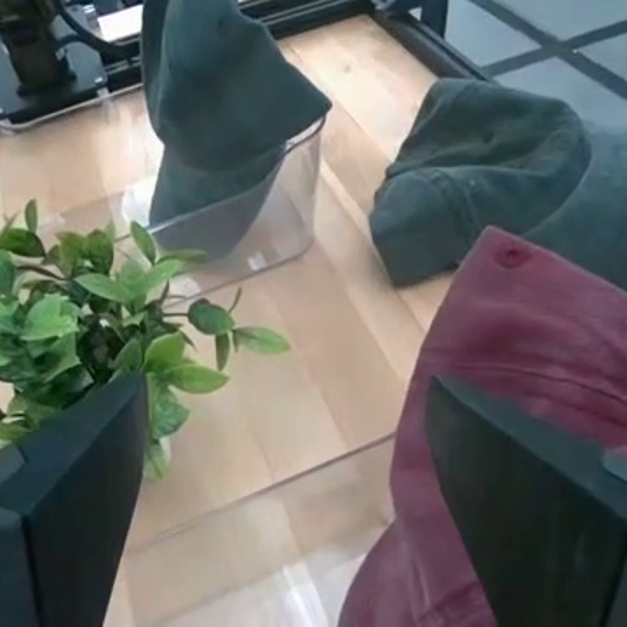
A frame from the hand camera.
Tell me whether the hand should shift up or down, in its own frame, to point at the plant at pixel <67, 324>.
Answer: Down.
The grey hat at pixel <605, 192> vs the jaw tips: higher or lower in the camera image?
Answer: Higher.
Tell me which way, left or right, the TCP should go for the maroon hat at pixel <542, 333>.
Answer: Right.
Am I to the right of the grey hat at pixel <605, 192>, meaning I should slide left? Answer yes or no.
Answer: No.
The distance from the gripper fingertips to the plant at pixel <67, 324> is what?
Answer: 0.133 m.
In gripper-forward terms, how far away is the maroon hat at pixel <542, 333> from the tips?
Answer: 0.053 m.
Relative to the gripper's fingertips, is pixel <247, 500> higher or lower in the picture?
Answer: Lower.
